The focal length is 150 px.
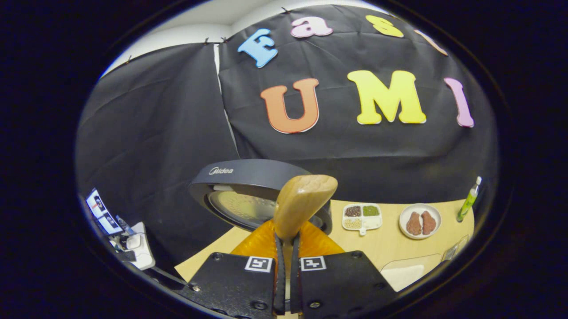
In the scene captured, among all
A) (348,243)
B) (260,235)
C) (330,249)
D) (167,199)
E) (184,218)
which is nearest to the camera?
(330,249)

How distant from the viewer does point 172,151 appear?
2.696 ft

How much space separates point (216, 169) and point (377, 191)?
0.771m

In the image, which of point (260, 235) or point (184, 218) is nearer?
point (260, 235)

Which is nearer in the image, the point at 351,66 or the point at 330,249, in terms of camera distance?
the point at 330,249

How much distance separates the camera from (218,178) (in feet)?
0.455

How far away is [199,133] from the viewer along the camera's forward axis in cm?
77.8

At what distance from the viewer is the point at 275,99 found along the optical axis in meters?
0.657

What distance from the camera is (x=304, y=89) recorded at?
0.607 metres

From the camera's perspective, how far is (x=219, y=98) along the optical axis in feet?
2.221

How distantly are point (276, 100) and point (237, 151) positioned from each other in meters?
0.408

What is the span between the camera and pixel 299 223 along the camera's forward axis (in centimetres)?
9.2

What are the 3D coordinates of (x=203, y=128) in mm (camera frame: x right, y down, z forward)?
(-503, -239, 764)

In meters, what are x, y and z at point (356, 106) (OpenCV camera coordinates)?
(0.339, -0.299, 0.555)

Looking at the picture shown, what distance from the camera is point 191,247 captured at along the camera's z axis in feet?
2.629

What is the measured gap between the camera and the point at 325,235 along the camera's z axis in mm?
102

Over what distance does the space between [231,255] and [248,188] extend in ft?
0.246

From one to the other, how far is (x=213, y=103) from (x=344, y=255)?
89.8 cm

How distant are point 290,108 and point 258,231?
669 millimetres

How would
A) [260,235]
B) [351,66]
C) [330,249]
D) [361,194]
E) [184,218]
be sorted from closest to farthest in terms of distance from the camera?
[330,249]
[260,235]
[351,66]
[361,194]
[184,218]

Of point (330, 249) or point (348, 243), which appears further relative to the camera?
point (348, 243)

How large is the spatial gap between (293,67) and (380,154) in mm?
650

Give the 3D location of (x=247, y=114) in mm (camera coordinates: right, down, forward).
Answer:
(-198, -294, 710)
